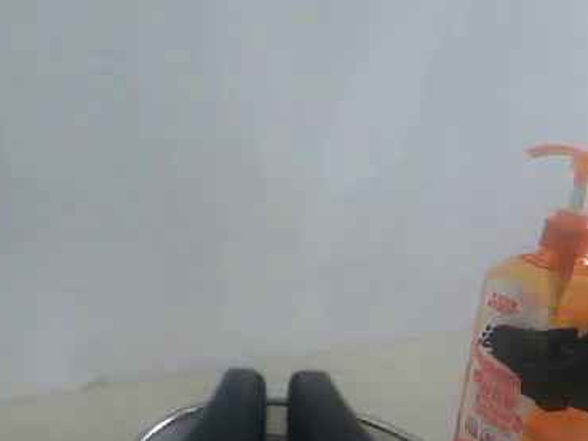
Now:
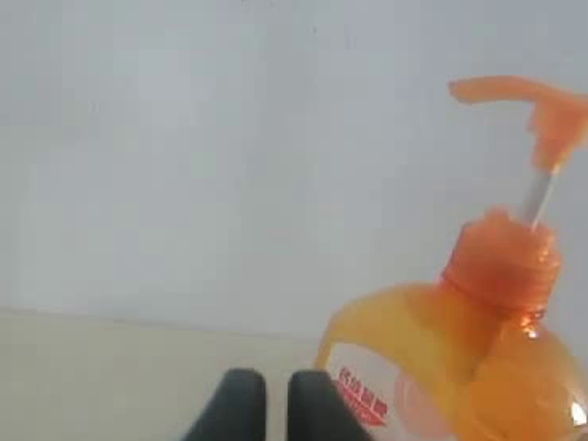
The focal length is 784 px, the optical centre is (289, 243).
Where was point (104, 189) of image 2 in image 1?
out of view
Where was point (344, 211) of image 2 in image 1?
out of view
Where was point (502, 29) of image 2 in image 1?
[120, 54]
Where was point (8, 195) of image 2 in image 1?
out of view
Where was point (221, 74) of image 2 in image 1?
out of view
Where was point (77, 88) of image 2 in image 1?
out of view
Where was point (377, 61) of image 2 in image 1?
out of view
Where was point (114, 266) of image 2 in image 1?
out of view
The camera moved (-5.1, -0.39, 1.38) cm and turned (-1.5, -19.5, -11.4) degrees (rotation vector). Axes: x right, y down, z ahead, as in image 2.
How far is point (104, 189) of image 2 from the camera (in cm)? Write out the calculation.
Match in image 1: out of view, so can't triangulate
Depth: about 59.3 cm
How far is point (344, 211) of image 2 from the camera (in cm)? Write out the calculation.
Match in image 1: out of view, so can't triangulate
Depth: about 64.5 cm
